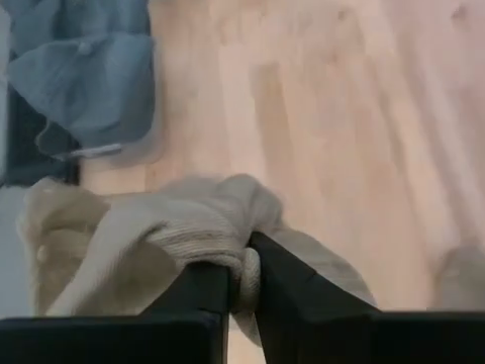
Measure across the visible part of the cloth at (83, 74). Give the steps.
True size ≈ 17.9 cm
Opposite edges: (8, 74), (154, 74)
Size in pixels = 154 - 8 = 146 px
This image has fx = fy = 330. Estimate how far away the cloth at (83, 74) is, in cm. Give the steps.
Distance = focal length × true size / size in pixels = 330 × 17.9 / 146 = 40.5 cm
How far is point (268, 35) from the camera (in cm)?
55.3
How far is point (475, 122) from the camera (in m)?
0.459
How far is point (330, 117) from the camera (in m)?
0.497
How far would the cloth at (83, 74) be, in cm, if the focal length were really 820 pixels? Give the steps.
Distance = focal length × true size / size in pixels = 820 × 17.9 / 146 = 100.5 cm
